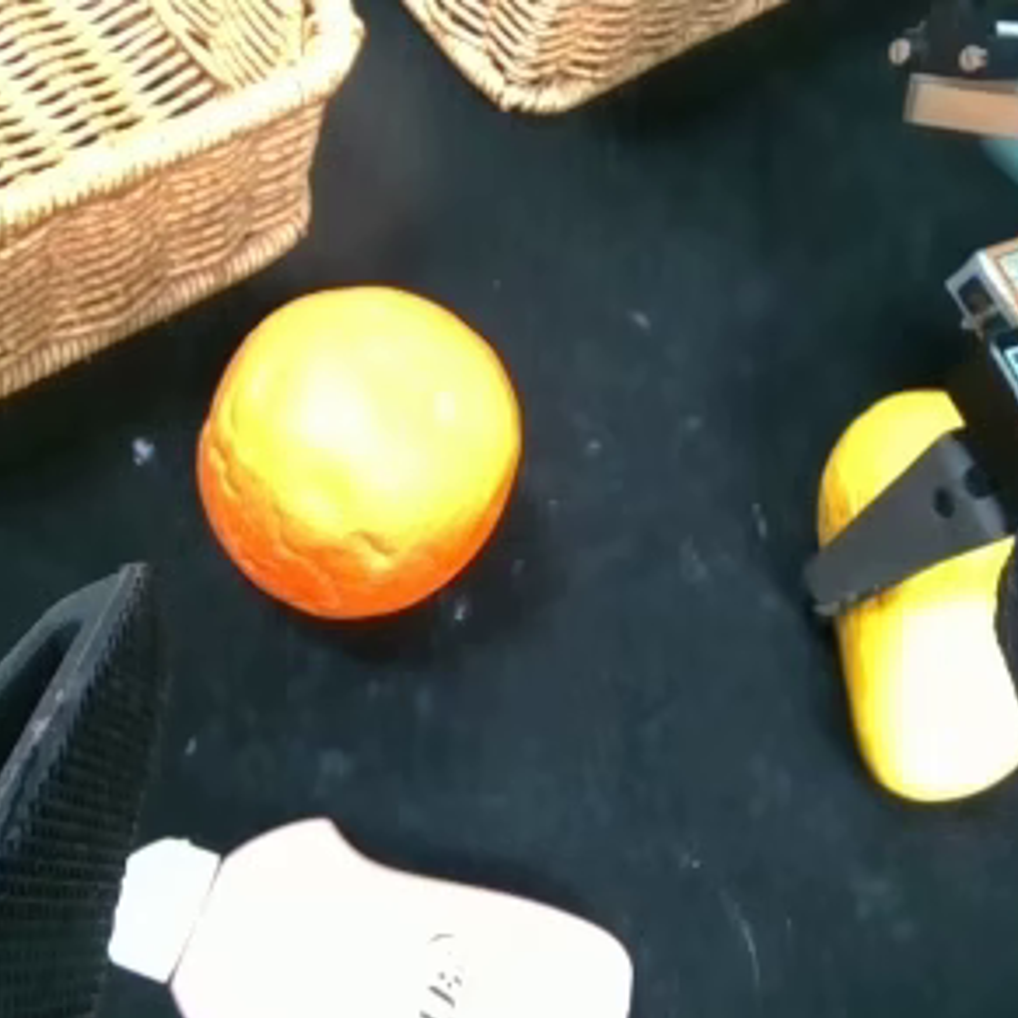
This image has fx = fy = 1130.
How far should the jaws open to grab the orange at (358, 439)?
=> About 6.5cm.
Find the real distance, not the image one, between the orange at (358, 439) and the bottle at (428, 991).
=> About 11.6cm.
